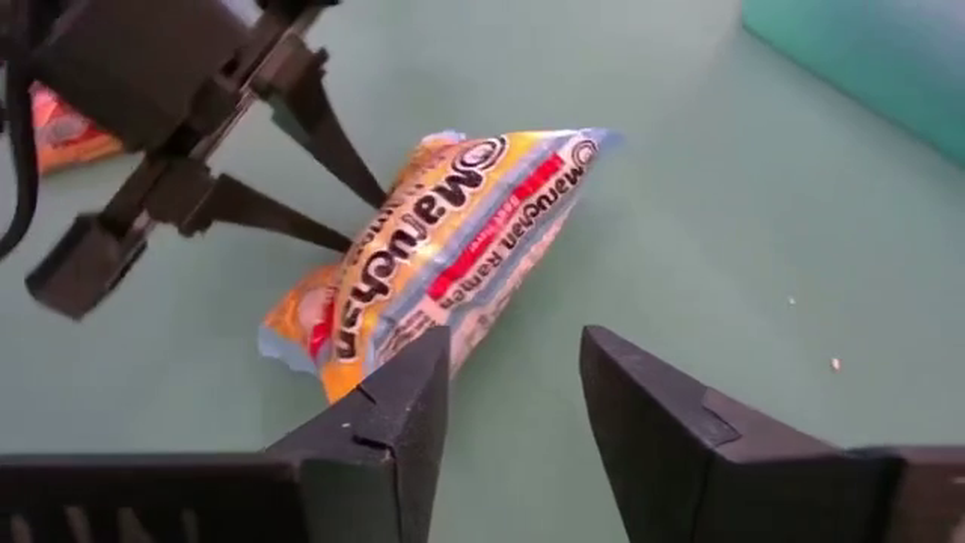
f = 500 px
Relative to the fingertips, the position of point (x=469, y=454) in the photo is lower.
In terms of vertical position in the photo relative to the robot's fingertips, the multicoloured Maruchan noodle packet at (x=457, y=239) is further up.
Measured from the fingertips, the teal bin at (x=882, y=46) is 7.4 inches away.
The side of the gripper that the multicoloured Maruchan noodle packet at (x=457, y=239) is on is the left.
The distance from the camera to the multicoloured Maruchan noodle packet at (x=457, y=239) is 6.4 inches.
